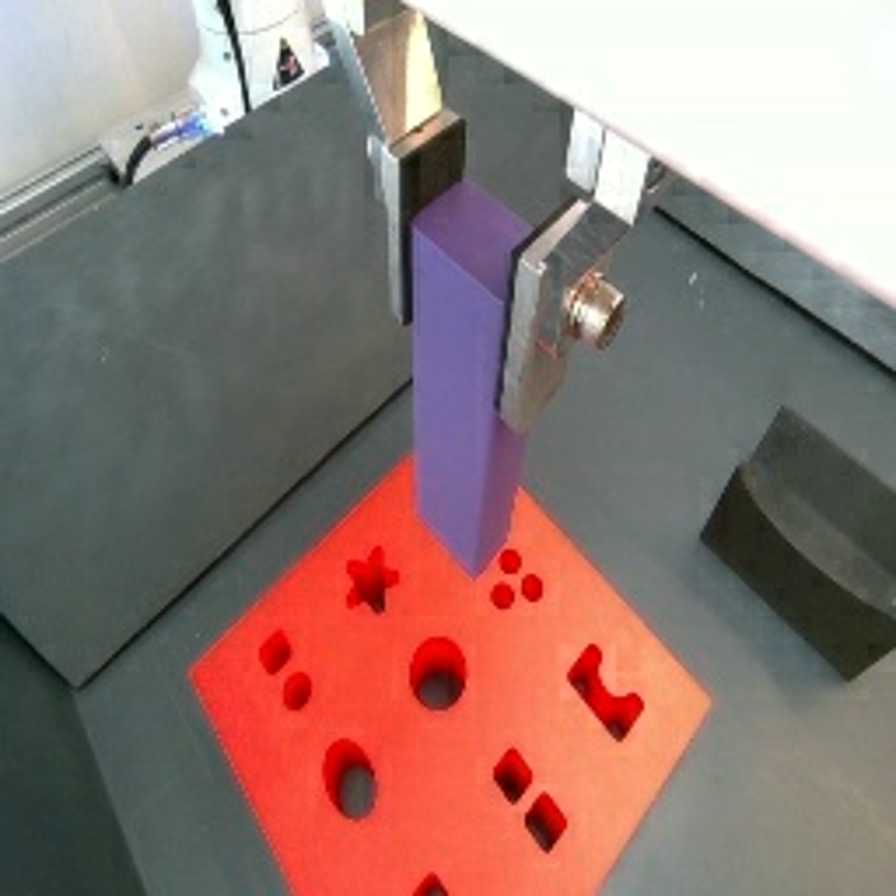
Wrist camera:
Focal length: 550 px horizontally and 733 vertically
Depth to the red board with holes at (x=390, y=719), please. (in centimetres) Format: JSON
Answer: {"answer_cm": 32.5}
